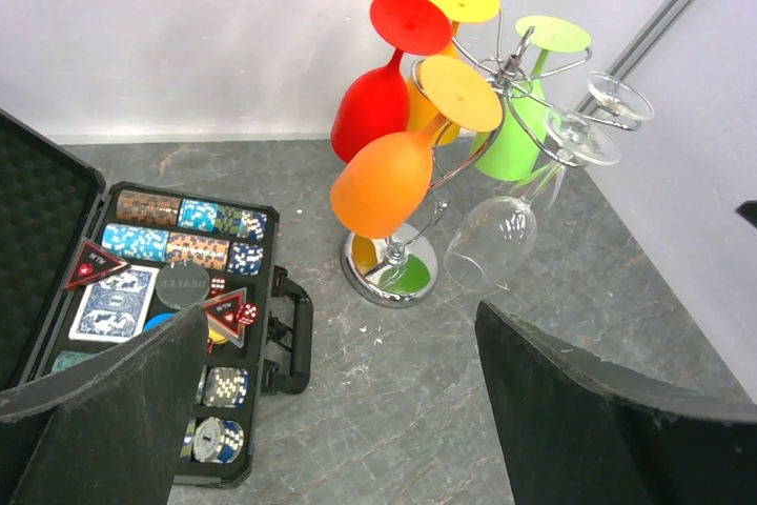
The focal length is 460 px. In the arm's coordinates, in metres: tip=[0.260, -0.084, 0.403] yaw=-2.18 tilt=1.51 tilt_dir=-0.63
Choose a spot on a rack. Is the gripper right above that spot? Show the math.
Rack: pixel (512, 75)
Spot straight below the gripper: (251, 493)
Offset right in the image ≈ 0.172 m
Offset up in the image ≈ 0.294 m
Image right, in the arm's axes = (cos(yaw), sin(yaw)) = (cos(-2.18), sin(-2.18)) = (-0.572, -0.820)
Image up, in the arm's axes = (-sin(yaw), cos(yaw)) = (0.820, -0.572)
Move = offset right × image right + offset up × image up = 0.172 × (-0.572, -0.820) + 0.294 × (0.820, -0.572) = (0.143, -0.309) m
Target = tip + move = (0.260, -0.084) + (0.143, -0.309) = (0.403, -0.393) m
Distance to move = √(0.143² + (-0.309)²) = 0.340 m
Lined up (within 0.02 m)? 0.340 ≥ 0.02, so no
